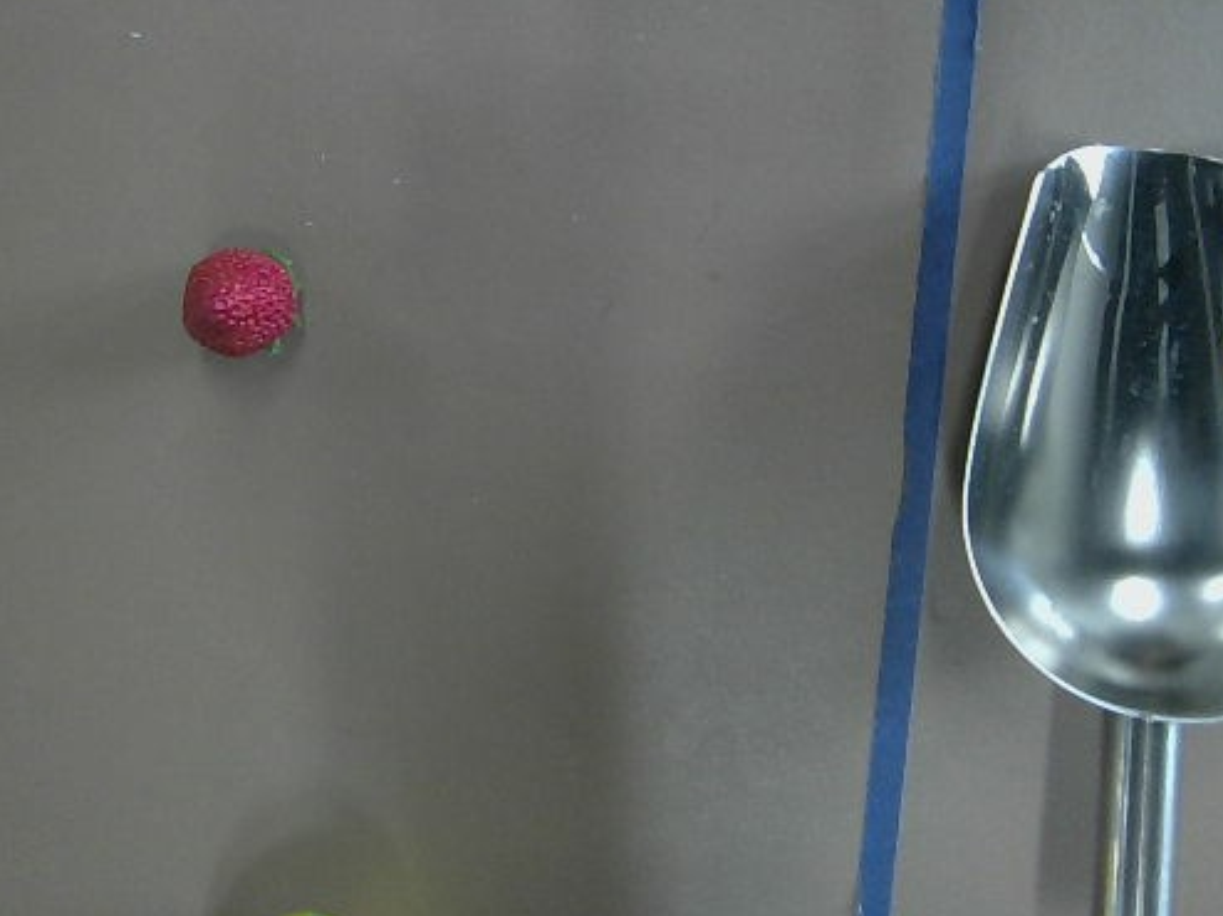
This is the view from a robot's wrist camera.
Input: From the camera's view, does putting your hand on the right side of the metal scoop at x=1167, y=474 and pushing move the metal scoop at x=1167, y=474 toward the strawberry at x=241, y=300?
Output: yes
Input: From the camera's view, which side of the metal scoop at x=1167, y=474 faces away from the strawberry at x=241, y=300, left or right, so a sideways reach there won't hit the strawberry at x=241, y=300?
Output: right
